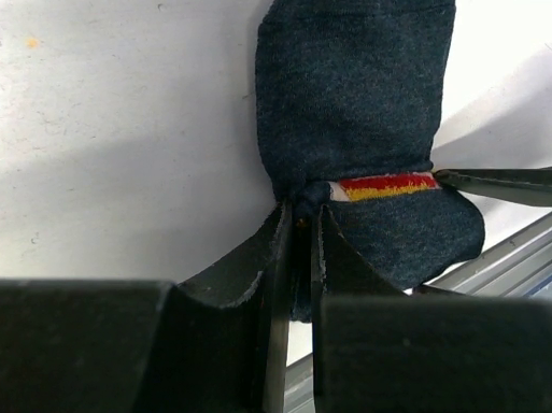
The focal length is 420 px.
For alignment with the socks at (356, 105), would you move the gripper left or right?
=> right
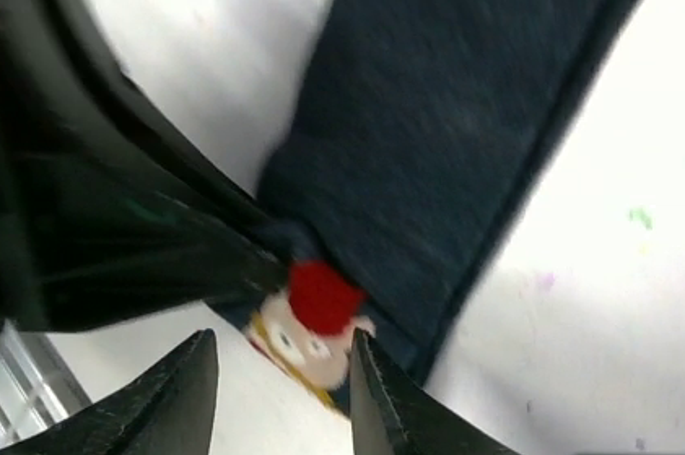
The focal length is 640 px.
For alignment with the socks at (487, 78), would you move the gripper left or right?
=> right
